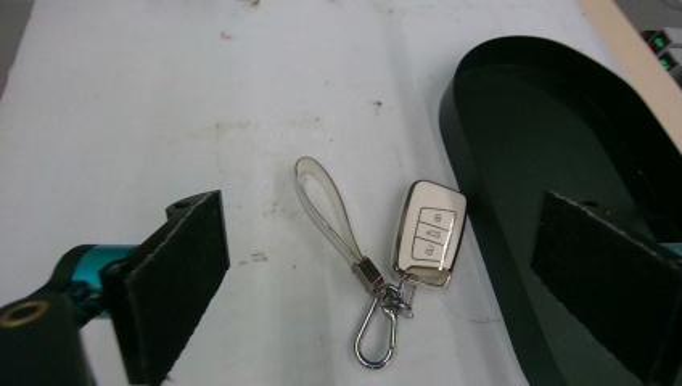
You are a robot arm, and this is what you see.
Depth to the spot at [499, 74], please. Tell me briefly.
=> Its depth is about 29.3 centimeters.
Depth to the spot at [176, 344], please. Tell me briefly.
=> Its depth is about 7.2 centimeters.
Depth to the spot at [595, 359], please. Tell me briefly.
=> Its depth is about 19.9 centimeters.
Depth to the spot at [291, 60], please. Tell me briefly.
=> Its depth is about 27.7 centimeters.
Depth to the spot at [362, 250], please. Tell me briefly.
=> Its depth is about 21.3 centimeters.
Depth to the spot at [328, 211], please. Tell me briefly.
=> Its depth is about 22.2 centimeters.
From where this photo was taken, how far away is the spot at [494, 267]? Tell me briefly.
=> Roughly 20.7 centimeters from the viewpoint.
Please compute the straight-line distance between the spot at [595, 359] and the spot at [362, 250]. Tell me briefly.
=> About 14.7 centimeters.
